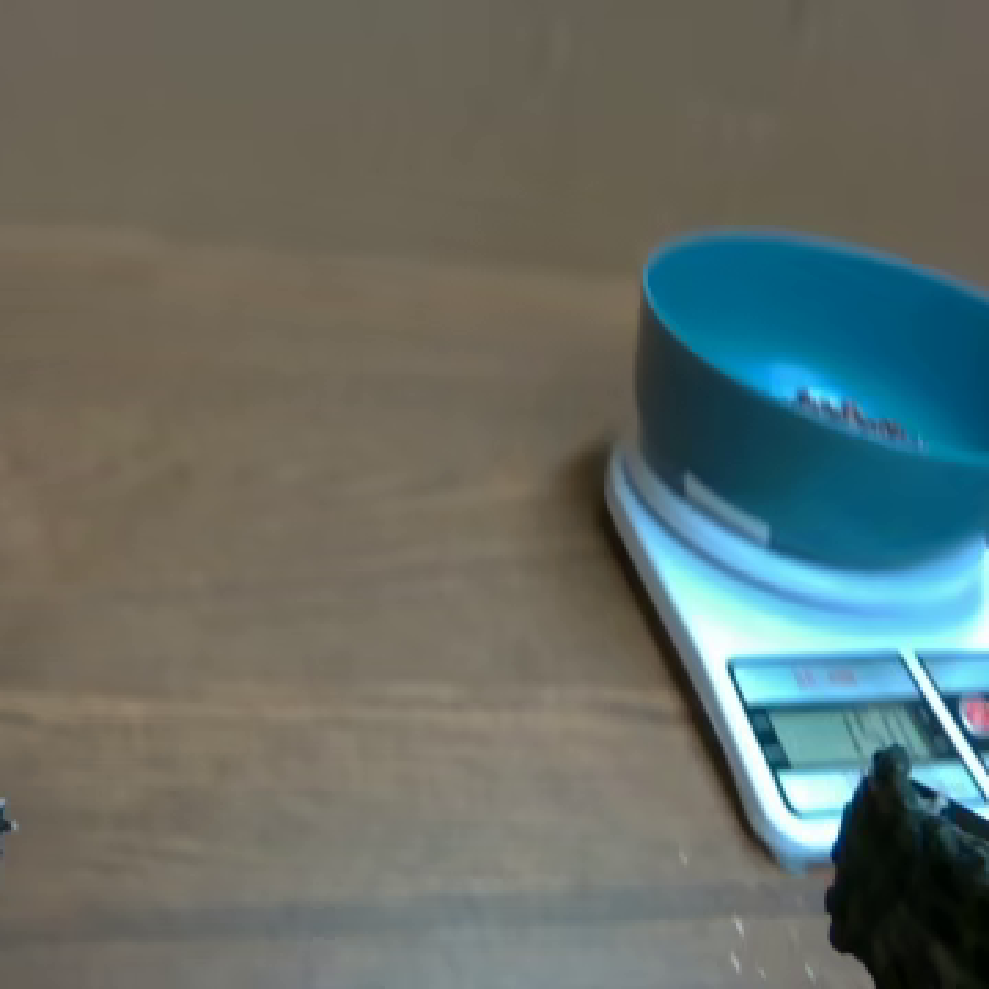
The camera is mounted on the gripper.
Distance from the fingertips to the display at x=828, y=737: 224 mm.
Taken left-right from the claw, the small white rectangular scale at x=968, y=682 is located 183 mm right.
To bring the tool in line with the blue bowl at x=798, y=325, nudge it right.
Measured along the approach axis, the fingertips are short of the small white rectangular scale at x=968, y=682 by 174 mm.
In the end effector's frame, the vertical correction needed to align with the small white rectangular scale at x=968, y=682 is 118 mm down.
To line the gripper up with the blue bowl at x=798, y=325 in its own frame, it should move 164 mm right and 35 mm down.
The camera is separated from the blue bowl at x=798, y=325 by 400 mm.
